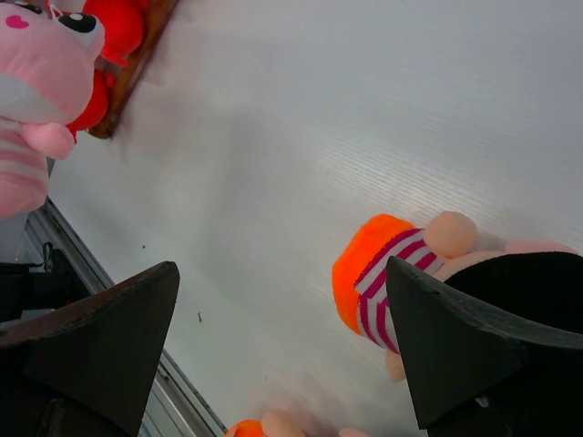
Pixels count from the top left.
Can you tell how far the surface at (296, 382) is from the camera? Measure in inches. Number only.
13.2

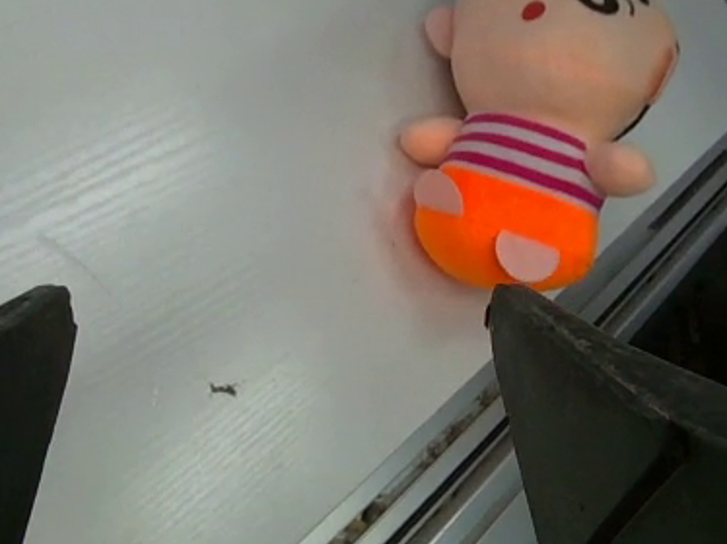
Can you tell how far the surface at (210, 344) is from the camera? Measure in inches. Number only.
12.6

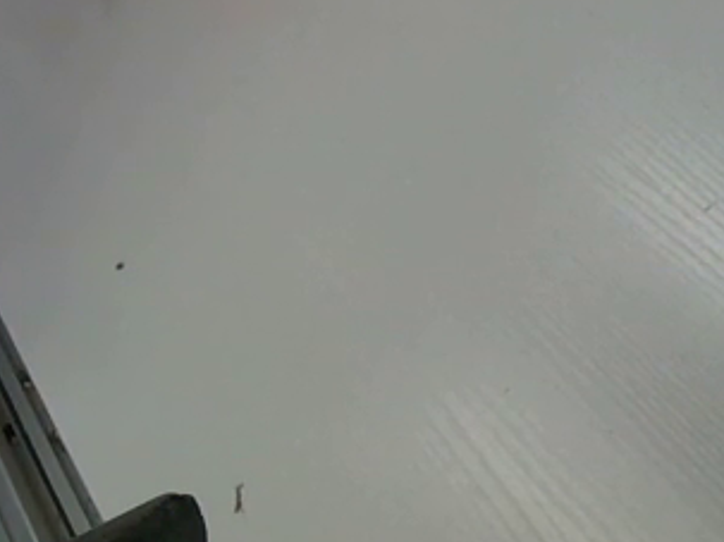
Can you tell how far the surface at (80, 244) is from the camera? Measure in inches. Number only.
21.1

